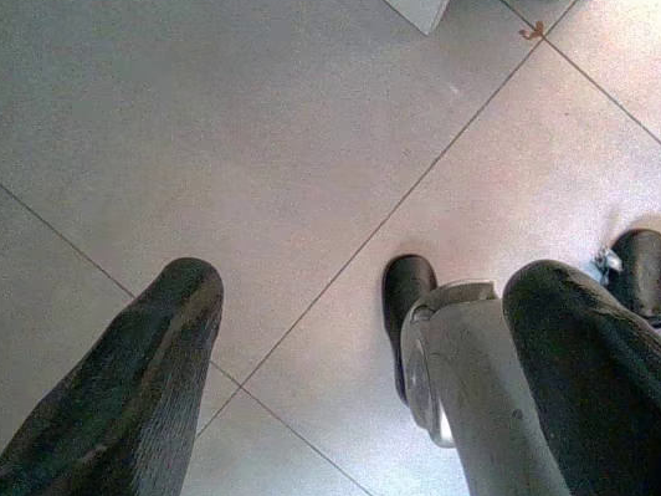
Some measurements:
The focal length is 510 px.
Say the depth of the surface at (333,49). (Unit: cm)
Approximately 59.5cm
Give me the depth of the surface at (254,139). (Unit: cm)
Approximately 61.1cm
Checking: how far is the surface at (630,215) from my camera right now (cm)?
Approximately 59.8cm
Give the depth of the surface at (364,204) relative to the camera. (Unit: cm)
Approximately 61.0cm
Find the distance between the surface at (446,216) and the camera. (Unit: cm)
Approximately 60.8cm
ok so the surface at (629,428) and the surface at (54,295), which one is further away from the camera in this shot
The surface at (54,295)
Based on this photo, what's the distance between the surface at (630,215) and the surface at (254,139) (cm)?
Approximately 45.8cm
